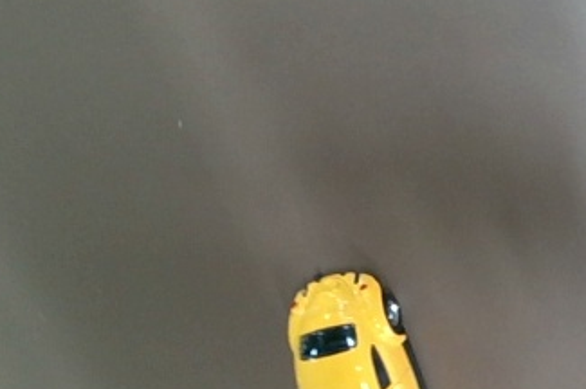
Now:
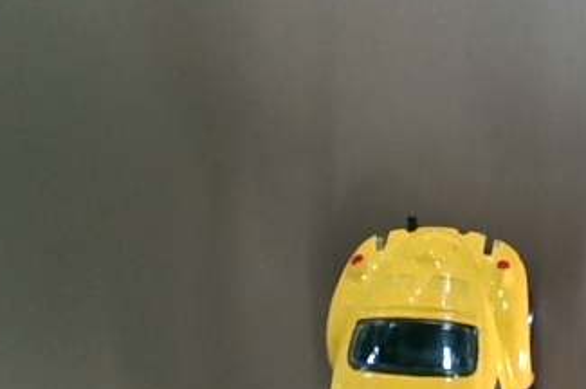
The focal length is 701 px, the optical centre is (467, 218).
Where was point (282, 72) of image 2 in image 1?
out of view
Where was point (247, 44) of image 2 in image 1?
out of view
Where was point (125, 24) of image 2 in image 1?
out of view
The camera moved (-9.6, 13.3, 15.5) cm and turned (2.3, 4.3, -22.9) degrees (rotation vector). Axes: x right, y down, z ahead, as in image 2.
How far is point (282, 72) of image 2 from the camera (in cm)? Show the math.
In image 1: out of view, so can't triangulate
Depth ≈ 16.5 cm
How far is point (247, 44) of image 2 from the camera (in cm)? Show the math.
In image 1: out of view, so can't triangulate
Depth ≈ 16.5 cm
